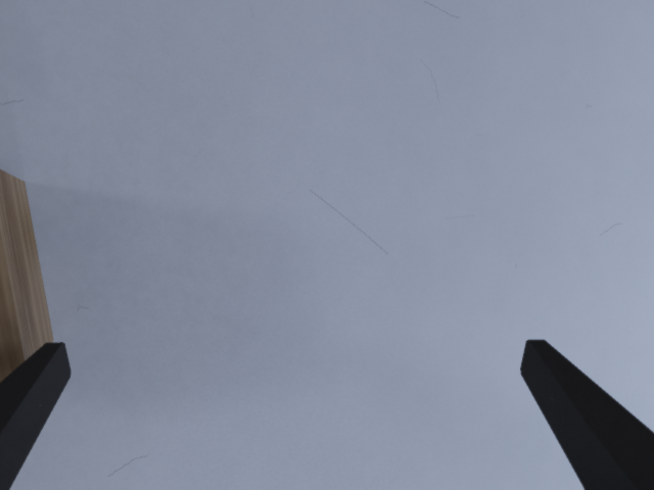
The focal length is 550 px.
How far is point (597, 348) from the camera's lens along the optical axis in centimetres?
25.6

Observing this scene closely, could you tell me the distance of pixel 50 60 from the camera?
0.17m

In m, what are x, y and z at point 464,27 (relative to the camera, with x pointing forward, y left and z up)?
(0.227, -0.056, 0.089)

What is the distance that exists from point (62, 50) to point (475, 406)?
20.6 centimetres

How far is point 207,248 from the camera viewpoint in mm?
191

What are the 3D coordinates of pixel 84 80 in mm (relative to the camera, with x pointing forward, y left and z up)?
(175, 79, 54)

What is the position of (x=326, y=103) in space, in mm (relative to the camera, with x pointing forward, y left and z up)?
(206, 0, 53)

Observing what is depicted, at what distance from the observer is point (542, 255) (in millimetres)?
244

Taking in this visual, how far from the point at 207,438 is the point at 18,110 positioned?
0.13 metres

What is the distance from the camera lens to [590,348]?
10.02 inches

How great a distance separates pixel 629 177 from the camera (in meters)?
0.26

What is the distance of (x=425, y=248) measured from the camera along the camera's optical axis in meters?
0.22

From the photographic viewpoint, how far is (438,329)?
226mm

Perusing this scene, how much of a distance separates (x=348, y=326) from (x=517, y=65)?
0.13 m

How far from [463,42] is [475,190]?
60 mm

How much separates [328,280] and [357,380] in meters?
0.04

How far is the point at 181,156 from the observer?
0.19 meters

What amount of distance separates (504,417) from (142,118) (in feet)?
0.62
